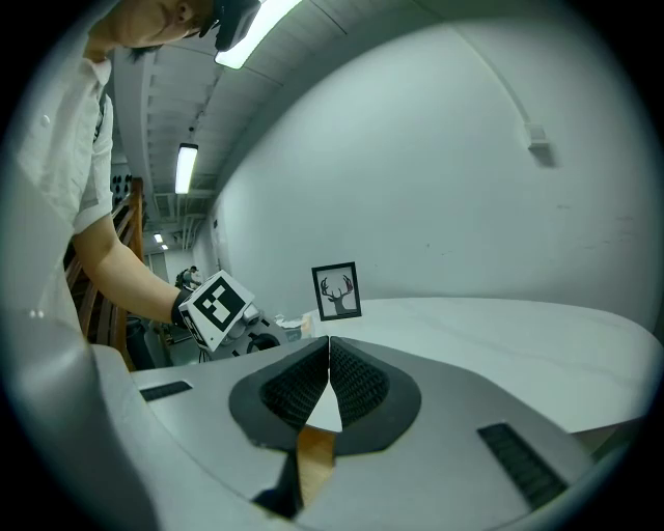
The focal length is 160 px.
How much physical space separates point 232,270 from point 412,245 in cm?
239.0

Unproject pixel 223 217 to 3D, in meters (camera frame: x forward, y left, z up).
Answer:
(2.141, 1.696, 0.706)

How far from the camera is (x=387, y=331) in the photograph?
429 millimetres

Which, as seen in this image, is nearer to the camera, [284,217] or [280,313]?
[284,217]

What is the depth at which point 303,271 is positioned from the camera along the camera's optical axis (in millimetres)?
1094

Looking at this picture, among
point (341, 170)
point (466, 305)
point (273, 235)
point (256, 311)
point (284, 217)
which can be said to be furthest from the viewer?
point (273, 235)

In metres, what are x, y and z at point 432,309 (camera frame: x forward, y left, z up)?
(0.489, -0.359, -0.170)

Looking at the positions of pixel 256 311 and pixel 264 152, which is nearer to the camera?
pixel 256 311

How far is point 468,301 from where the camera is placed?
467 mm

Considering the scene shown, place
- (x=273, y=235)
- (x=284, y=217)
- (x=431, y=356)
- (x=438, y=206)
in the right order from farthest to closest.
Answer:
(x=273, y=235), (x=284, y=217), (x=438, y=206), (x=431, y=356)

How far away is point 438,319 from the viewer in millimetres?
416

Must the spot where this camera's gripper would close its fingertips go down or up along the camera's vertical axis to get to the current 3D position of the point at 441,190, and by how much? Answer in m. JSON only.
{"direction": "up", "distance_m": 0.334}

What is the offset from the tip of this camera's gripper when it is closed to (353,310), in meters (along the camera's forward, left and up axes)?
(0.452, -0.088, -0.126)

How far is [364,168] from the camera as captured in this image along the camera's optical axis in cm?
68.8

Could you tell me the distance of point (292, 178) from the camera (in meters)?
1.016

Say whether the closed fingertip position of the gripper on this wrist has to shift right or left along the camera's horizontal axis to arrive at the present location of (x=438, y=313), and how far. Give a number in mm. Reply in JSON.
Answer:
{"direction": "right", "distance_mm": 366}

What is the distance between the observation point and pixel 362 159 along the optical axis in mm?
683

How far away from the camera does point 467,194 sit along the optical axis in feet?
1.474

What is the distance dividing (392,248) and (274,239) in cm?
96.6

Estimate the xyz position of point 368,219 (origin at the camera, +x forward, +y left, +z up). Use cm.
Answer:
(72.7, -18.1, 20.5)

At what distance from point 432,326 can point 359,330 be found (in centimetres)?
22.1

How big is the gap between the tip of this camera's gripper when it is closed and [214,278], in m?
0.156

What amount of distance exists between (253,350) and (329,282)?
36.3cm

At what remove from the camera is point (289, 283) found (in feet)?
4.020

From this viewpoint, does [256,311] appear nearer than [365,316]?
Yes

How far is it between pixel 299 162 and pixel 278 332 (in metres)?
1.072

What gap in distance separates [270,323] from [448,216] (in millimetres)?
678
